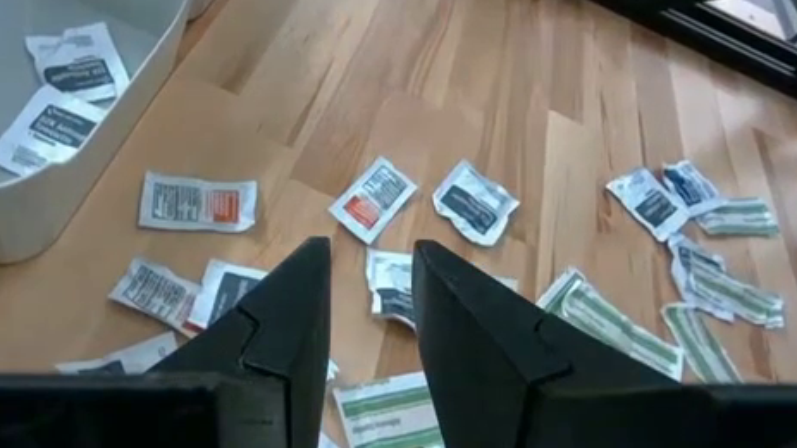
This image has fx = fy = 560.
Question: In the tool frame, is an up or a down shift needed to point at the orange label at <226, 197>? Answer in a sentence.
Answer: For pointing at the orange label at <226, 197>, the required vertical shift in the tool frame is down.

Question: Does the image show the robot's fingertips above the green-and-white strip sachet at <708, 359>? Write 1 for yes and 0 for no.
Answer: 1.

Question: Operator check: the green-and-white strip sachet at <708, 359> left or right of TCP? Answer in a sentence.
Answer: In the photo, the green-and-white strip sachet at <708, 359> is found to the right of the gripper.

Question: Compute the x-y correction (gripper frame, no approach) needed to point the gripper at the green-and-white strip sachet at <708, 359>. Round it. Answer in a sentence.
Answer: The in-plane displacement from the gripper axis to the green-and-white strip sachet at <708, 359> amounts to 0.23 metres to the right and 0.18 metres down.

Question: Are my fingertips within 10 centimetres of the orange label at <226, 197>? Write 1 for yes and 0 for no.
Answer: 0

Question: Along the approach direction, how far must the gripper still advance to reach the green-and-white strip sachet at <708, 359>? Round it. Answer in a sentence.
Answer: The approach-axis offset between the TCP and the green-and-white strip sachet at <708, 359> is 0.20 metres.

